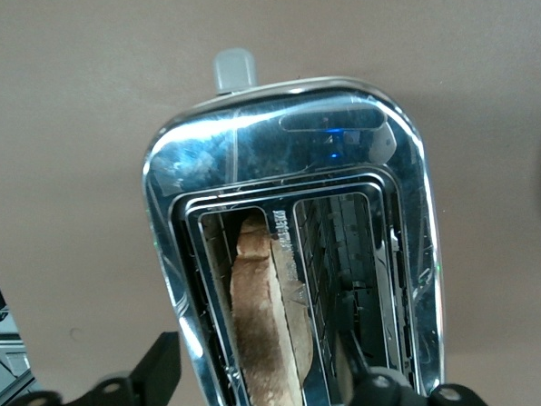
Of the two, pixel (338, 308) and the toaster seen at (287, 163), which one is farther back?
Looks like pixel (338, 308).
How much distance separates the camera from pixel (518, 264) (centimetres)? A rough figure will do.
The camera is 34 cm from pixel (518, 264).
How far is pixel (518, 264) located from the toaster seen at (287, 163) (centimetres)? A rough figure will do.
roughly 31 cm
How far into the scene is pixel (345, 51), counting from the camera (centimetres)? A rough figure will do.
Pixel (345, 51) sits about 32 cm away.
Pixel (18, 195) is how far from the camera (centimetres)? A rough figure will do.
Pixel (18, 195) sits about 43 cm away.
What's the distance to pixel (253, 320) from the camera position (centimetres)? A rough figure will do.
That's 15 cm.
